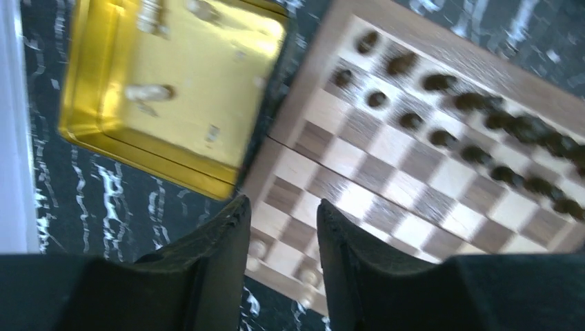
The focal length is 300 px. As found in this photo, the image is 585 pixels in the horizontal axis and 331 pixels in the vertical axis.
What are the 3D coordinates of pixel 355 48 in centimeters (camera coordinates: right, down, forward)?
(5.6, -9.8, 24.2)

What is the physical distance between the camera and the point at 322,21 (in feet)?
0.864

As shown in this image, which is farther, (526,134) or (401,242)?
(401,242)

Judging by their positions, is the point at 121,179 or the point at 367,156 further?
the point at 121,179

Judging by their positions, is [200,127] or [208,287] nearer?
[208,287]

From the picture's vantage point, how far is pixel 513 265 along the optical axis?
3.3 cm

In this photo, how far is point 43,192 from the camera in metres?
0.350

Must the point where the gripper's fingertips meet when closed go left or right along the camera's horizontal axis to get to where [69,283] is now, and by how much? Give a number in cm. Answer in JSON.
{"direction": "left", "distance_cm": 2.1}

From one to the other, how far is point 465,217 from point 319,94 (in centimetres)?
17.2

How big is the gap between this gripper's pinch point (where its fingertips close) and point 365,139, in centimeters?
13.8

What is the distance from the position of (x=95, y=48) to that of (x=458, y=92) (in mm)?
315

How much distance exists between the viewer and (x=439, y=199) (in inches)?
10.42

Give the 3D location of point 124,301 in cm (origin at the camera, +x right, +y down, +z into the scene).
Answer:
(-2.2, 1.8, 4.0)

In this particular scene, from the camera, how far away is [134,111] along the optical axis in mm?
304

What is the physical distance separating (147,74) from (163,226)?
16.6 cm

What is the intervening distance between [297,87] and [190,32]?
0.385 ft

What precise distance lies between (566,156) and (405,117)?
0.133 metres

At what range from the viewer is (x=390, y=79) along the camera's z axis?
9.65 inches

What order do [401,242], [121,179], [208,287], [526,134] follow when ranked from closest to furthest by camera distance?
[208,287], [526,134], [401,242], [121,179]

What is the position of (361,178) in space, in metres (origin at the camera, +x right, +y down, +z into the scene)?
(0.067, 0.009, 0.269)

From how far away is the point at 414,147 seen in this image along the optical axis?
256 mm

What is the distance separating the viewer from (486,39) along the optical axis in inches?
9.86

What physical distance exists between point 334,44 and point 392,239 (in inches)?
7.19

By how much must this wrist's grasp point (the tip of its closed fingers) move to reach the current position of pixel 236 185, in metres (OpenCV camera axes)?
(-0.044, -0.002, 0.129)

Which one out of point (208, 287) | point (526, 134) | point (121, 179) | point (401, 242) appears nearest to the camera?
point (208, 287)

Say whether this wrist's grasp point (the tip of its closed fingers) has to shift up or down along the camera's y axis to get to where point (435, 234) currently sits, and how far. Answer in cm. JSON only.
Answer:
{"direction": "down", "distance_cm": 4.3}

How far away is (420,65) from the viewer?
9.42 inches
